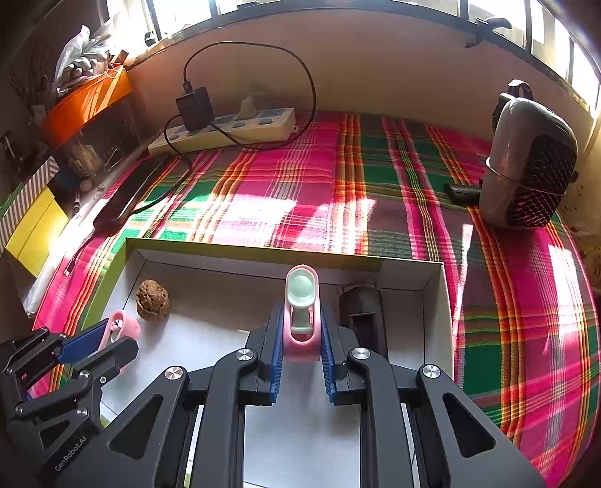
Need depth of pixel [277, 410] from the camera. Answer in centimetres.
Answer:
I'd estimate 11.2 cm.
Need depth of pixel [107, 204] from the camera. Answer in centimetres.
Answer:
I'd estimate 25.0 cm.
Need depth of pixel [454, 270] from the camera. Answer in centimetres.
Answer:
I'd estimate 15.2 cm.
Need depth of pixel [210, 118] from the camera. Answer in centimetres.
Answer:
I'd estimate 31.3 cm.
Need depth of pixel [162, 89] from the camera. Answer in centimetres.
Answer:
I'd estimate 33.8 cm.
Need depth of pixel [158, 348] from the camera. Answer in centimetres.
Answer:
I'd estimate 13.7 cm.
